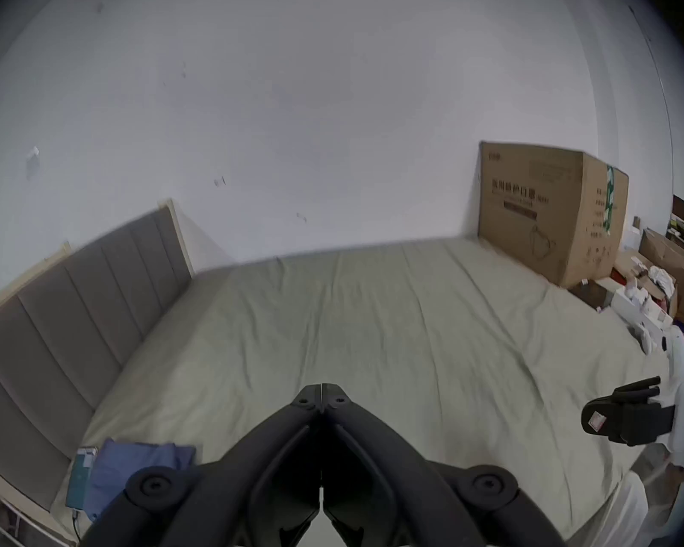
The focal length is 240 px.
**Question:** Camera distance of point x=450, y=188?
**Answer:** 43.6 in.

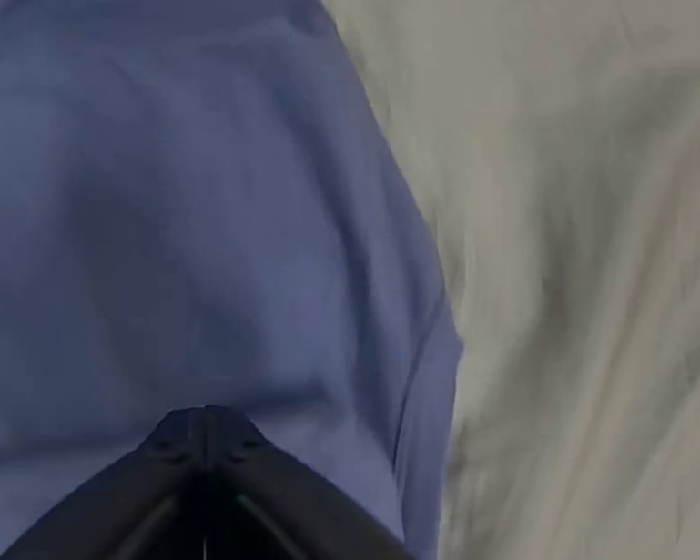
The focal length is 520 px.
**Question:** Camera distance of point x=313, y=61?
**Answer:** 8.4 in.

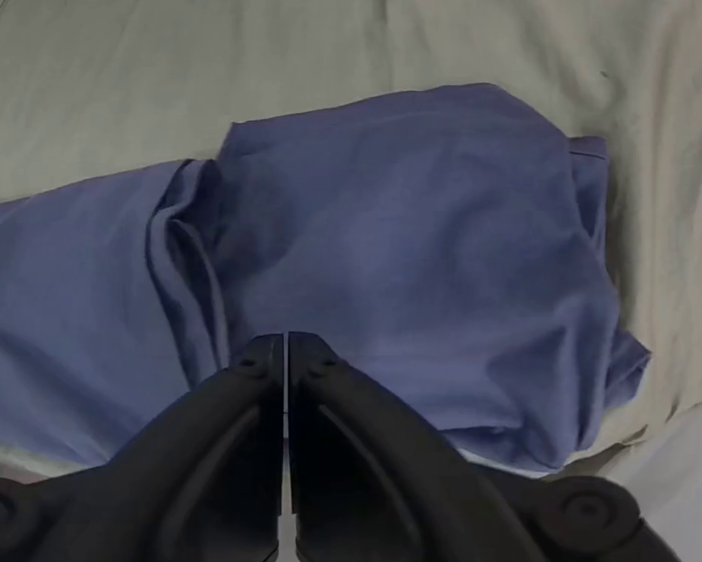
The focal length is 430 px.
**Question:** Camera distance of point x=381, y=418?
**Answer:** 3.0 in.

